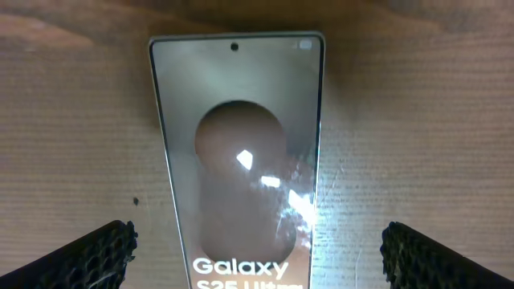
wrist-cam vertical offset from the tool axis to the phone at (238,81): Up 4.6 cm
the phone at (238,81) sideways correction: Left 0.9 cm
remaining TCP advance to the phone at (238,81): 4.6 cm
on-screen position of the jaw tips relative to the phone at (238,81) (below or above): Below
